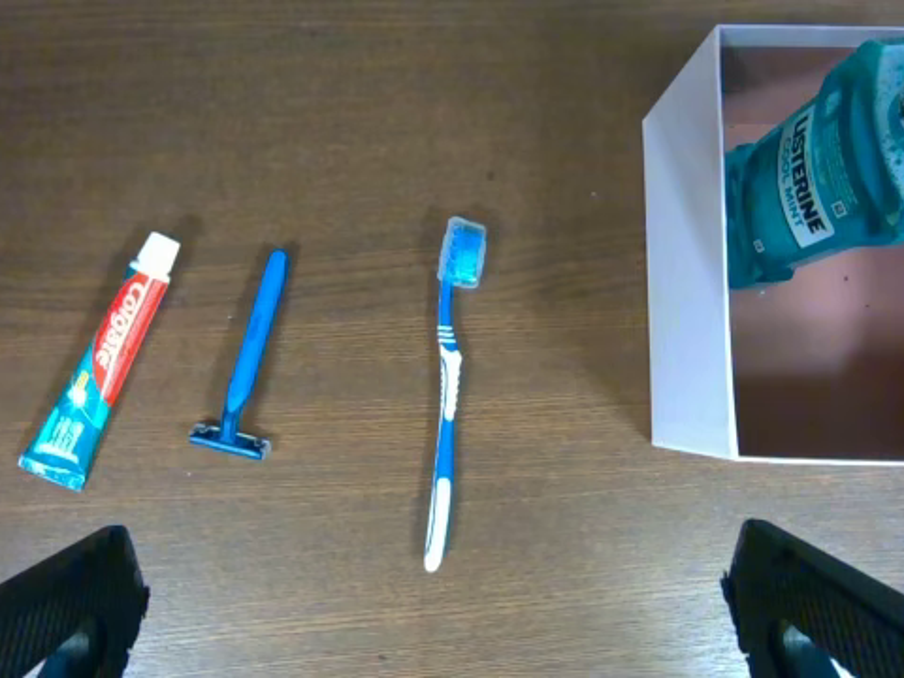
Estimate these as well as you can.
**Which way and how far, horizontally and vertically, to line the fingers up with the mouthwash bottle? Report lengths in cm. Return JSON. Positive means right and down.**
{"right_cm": 15.6, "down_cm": -2.5}

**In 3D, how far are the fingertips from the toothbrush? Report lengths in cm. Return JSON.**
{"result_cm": 25.0}

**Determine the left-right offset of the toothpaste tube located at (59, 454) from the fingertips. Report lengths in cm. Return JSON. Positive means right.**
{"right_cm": -20.0}

